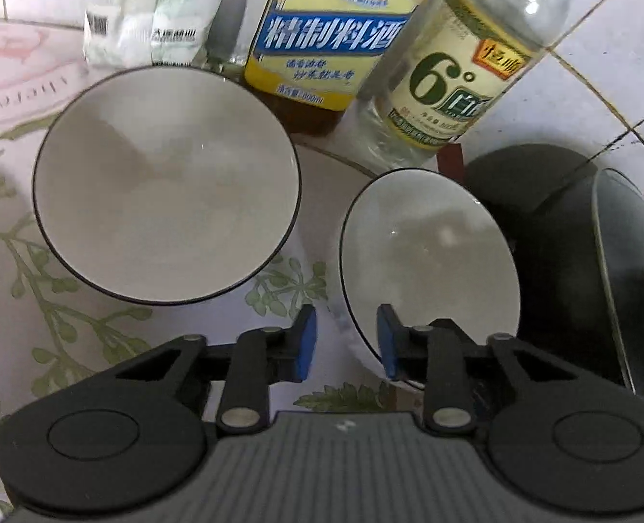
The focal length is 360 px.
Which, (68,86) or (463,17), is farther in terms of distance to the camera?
(68,86)

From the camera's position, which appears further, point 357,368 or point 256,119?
point 357,368

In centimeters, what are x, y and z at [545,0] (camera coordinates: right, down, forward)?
(12.4, -14.4, 13.2)

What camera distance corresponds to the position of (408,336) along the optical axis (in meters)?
0.110

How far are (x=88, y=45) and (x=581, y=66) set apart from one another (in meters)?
0.380

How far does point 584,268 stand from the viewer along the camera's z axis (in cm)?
18.5

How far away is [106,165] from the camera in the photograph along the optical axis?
5.98 inches

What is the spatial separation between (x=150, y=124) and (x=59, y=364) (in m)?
0.132

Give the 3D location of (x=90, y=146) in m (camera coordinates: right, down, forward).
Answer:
(-0.112, -0.052, 0.140)

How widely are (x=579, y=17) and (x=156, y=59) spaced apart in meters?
0.304

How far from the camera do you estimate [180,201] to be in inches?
7.08

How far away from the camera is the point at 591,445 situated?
0.044 meters

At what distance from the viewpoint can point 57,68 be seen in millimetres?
184

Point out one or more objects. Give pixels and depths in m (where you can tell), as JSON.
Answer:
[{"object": "plastic packet", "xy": [146, 4], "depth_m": 0.157}, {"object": "smaller bowl", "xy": [428, 259], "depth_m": 0.206}, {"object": "larger bowl", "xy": [165, 182], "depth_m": 0.178}, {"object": "black lidded wok", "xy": [629, 279]}]

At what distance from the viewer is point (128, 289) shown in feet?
0.385

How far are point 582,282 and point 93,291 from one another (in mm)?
283

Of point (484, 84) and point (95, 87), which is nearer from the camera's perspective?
point (95, 87)

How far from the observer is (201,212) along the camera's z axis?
0.180 meters
